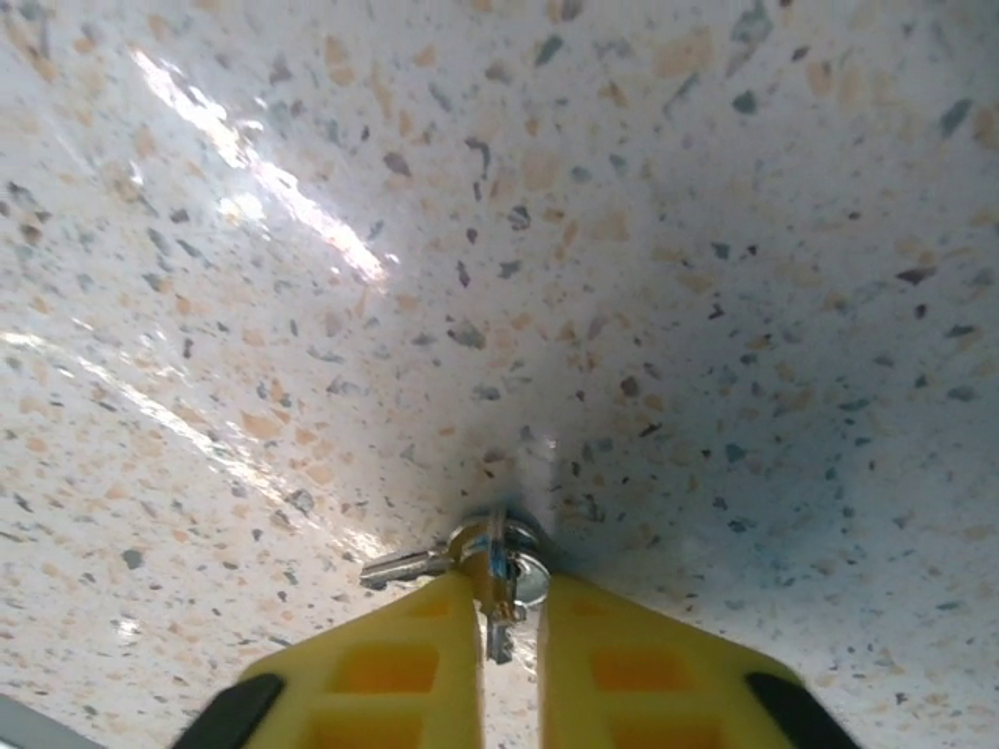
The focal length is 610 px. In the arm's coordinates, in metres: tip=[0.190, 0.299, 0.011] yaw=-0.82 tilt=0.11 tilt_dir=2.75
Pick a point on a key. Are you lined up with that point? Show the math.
Key: at (503, 575)
Spot straight below the gripper: (510, 607)
Error right in the picture: about 0.000 m
Error up in the picture: about 0.010 m
Picture right, in the arm's axes = (cos(yaw), sin(yaw)) = (cos(-0.82), sin(-0.82)) = (0.682, -0.731)
Picture up, in the arm's axes = (-sin(yaw), cos(yaw)) = (0.731, 0.682)
Move = error right * picture right + error up * picture up = 0.000 * (0.682, -0.731) + 0.010 * (0.731, 0.682) = (0.007, 0.007) m
Target = tip + move = (0.190, 0.299) + (0.007, 0.007) = (0.197, 0.306) m
Length of the move = sqrt(0.007^2 + 0.007^2) = 0.010 m
Lined up (within 0.02 m)? 0.010 < 0.02, so yes
